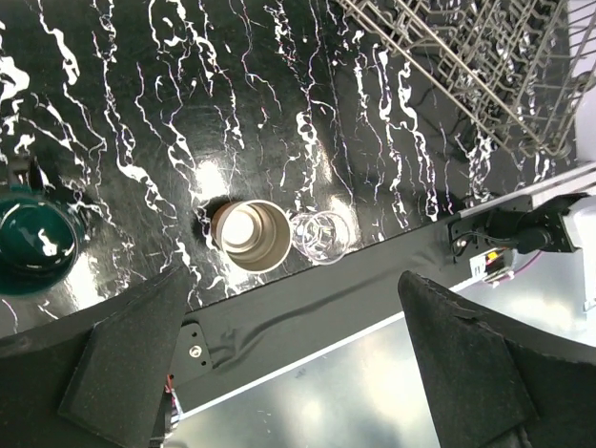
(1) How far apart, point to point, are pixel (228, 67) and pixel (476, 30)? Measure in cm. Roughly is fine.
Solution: 41 centimeters
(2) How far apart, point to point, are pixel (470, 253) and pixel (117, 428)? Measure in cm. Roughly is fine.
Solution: 63 centimeters
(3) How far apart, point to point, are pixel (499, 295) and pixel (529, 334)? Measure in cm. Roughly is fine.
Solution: 67 centimeters
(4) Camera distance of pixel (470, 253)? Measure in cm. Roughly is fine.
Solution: 62 centimeters
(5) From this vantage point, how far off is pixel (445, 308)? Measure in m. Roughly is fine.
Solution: 0.11 meters
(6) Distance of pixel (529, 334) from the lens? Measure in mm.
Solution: 84 millimeters
